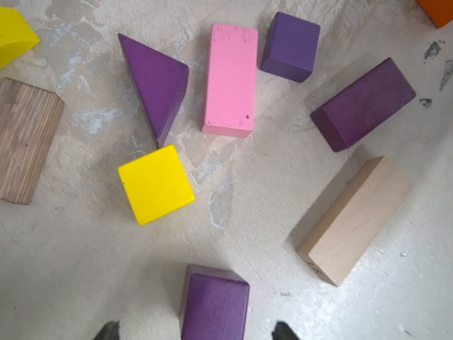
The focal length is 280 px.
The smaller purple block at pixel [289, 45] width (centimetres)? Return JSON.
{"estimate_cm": 3.1}
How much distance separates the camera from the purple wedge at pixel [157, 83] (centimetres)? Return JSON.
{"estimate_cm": 14.1}
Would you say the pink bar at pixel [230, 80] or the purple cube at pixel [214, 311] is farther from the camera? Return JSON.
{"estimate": "pink bar"}
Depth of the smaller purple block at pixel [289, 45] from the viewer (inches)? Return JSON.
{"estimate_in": 6.6}
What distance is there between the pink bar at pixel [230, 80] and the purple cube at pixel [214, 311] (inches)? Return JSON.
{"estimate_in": 4.6}
